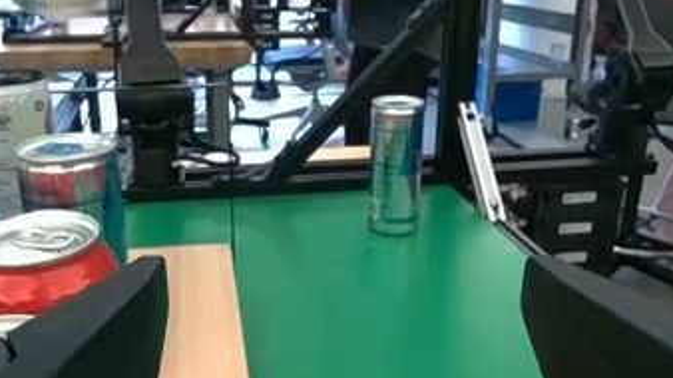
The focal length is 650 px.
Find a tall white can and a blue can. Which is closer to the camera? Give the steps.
Tall white can: pixel (4, 96), depth ≈ 40.8 cm
Blue can: pixel (66, 164), depth ≈ 33.6 cm
Depths: 33.6 < 40.8
Closer to the camera: blue can
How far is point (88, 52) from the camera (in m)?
1.875
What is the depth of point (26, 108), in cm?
41.7
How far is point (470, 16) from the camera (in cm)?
77.5
